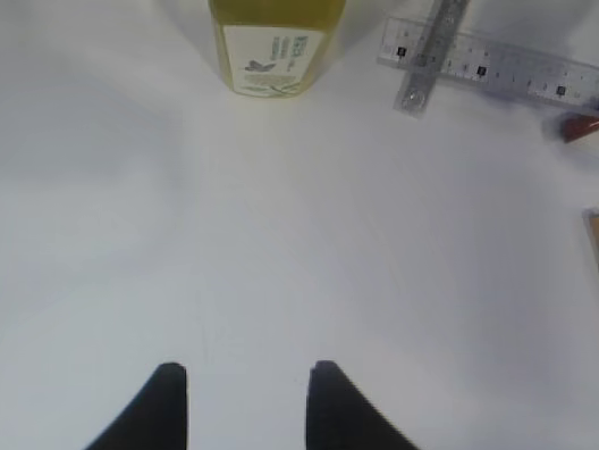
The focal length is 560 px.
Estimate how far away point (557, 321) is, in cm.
36.4
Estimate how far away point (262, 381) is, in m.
0.37
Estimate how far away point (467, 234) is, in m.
0.36
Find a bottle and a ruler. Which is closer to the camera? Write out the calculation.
Bottle: pixel (272, 42), depth ≈ 25.5 cm
Ruler: pixel (494, 67), depth ≈ 35.7 cm
Compare the depths: 25.5 < 35.7
Closer to the camera: bottle
